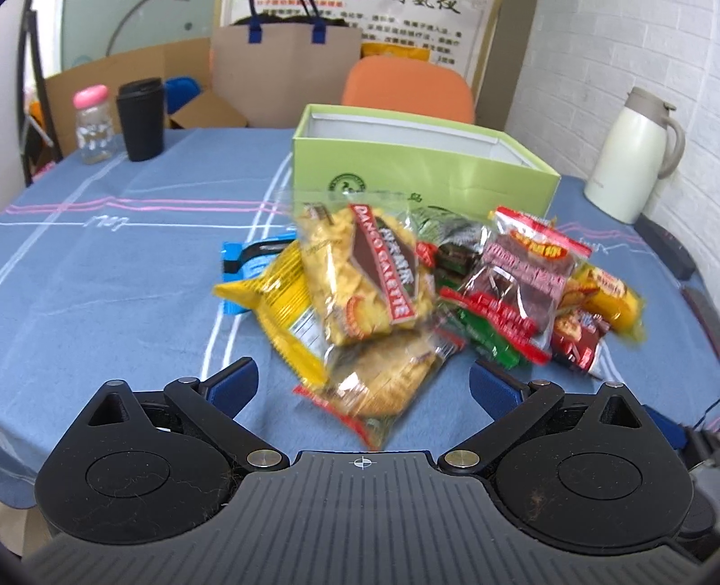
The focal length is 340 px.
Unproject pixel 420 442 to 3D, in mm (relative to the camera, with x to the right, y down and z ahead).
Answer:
(32, 92, 191)

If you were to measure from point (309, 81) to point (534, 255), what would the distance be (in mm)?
865

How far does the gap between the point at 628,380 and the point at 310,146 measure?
0.370m

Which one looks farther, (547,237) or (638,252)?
(638,252)

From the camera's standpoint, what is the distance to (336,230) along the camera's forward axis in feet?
0.674

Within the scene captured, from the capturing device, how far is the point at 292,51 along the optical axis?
74.5cm

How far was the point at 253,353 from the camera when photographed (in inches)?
8.69

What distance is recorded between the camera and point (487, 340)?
21.8 centimetres

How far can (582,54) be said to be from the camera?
2.100 ft

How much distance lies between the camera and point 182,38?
0.840 meters

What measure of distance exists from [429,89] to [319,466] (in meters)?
0.911

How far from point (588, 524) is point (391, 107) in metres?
0.876

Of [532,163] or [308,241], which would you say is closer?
[308,241]

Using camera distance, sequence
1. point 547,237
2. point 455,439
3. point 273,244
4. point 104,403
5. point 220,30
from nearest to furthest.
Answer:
point 104,403 → point 455,439 → point 547,237 → point 273,244 → point 220,30

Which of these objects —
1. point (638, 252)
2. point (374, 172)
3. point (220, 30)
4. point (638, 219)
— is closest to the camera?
point (374, 172)

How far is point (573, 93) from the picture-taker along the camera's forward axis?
2.355 feet

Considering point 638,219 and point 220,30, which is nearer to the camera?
point 638,219

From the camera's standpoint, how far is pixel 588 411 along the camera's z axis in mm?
73

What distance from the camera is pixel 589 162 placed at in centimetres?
70.0

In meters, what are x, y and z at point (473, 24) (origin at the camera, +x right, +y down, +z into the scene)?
(0.376, -0.951, 0.869)

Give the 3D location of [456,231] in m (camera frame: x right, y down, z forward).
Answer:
(0.066, -0.046, 0.244)

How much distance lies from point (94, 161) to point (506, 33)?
4.270 feet

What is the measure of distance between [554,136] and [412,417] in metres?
1.003
